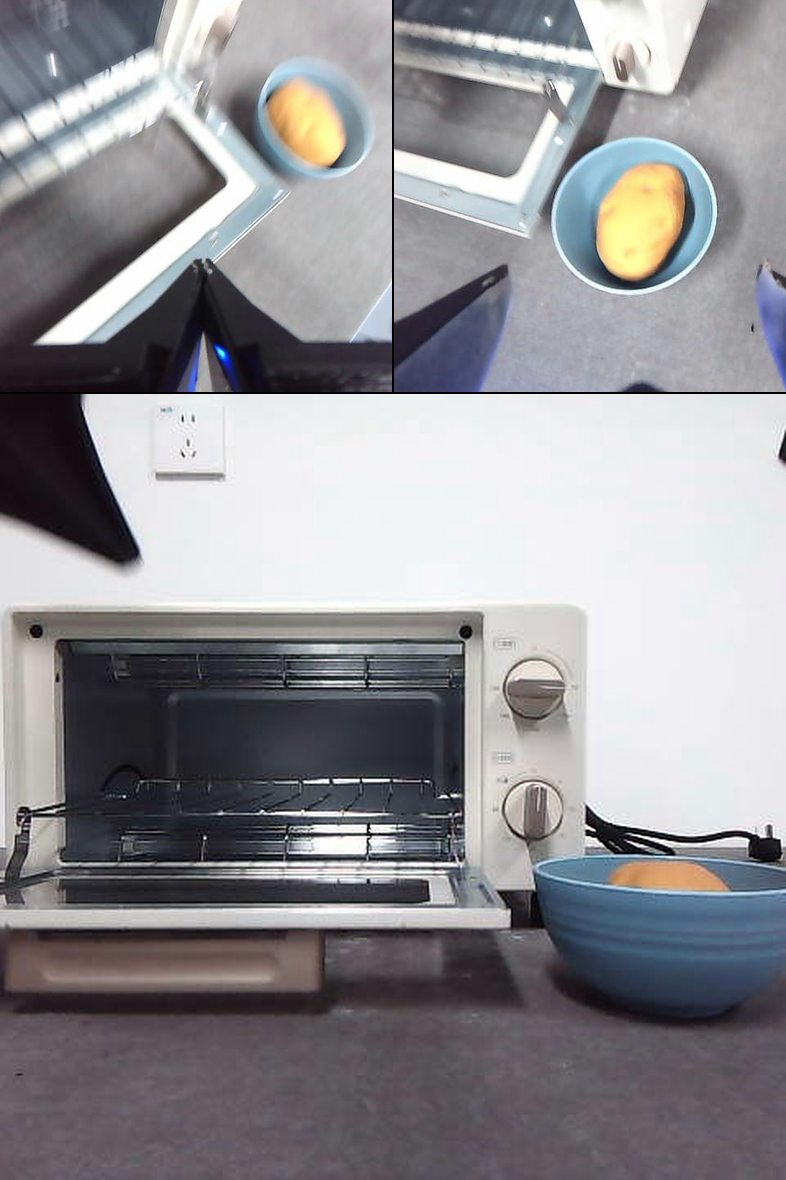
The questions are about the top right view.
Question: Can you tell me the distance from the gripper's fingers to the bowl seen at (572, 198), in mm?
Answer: 205 millimeters.

